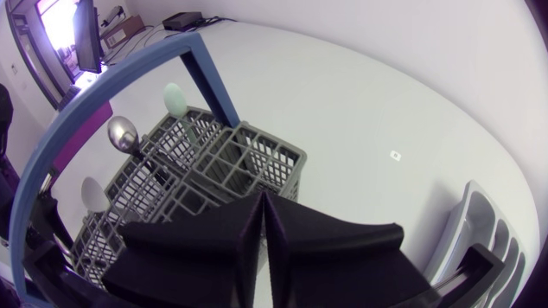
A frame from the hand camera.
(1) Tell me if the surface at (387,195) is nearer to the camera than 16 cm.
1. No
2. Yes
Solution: 1
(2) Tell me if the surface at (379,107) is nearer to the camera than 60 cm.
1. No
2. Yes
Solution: 2
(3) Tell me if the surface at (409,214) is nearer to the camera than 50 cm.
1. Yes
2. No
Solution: 1
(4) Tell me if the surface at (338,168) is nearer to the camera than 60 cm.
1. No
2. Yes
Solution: 2
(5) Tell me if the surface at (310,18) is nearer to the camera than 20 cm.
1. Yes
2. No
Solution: 2
